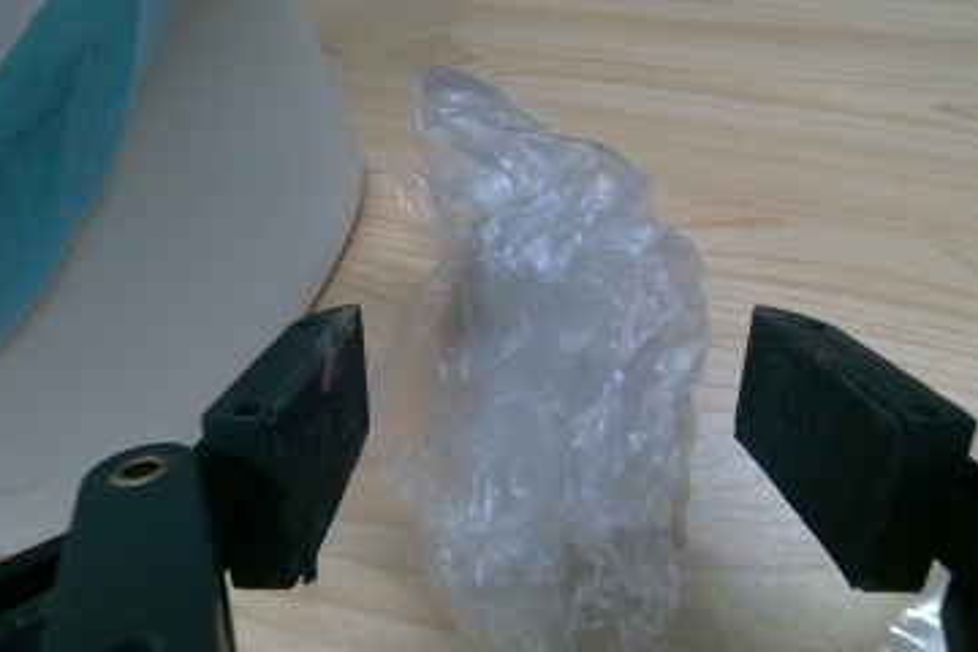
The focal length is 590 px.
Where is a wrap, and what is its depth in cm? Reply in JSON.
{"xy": [555, 408], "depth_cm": 13.9}
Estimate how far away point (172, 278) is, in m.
0.134
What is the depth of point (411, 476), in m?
0.145
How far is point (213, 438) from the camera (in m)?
0.068
